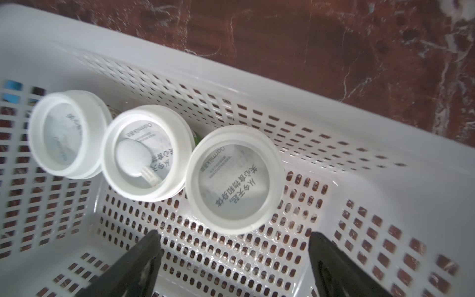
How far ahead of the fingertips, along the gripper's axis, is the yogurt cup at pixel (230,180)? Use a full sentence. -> The approach depth from the fingertips to the yogurt cup at pixel (230,180) is about 3.6 cm.
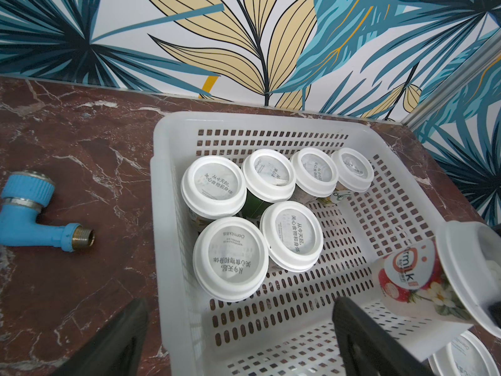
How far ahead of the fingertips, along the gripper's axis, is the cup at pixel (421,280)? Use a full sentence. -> The approach depth from the fingertips to the cup at pixel (421,280) is about 5.1 cm.
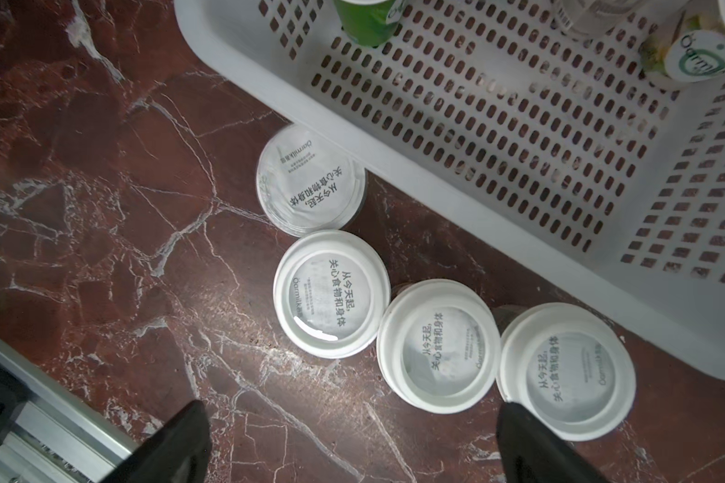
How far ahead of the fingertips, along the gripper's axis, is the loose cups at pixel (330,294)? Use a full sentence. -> The approach depth from the fingertips to the loose cups at pixel (330,294) is about 9.5 cm.
